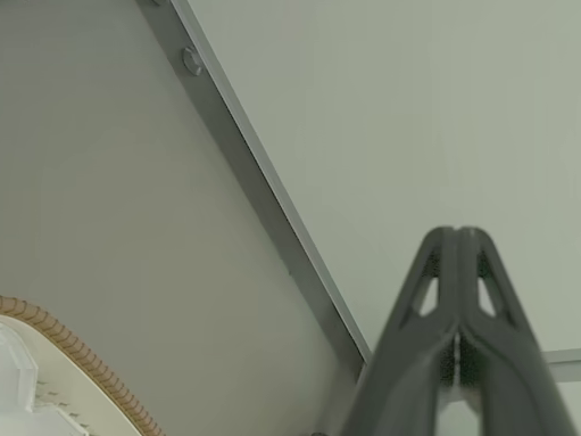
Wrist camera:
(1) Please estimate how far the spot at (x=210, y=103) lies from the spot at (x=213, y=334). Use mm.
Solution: around 323 millimetres
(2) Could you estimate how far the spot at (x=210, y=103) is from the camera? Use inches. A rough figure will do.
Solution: around 33 inches
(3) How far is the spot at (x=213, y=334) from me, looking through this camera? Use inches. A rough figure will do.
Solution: around 30 inches
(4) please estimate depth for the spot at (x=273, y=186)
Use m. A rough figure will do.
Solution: around 0.81 metres
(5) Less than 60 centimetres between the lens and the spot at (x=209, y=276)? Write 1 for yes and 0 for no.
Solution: 0
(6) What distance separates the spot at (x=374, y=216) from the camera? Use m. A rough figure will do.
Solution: around 0.78 metres
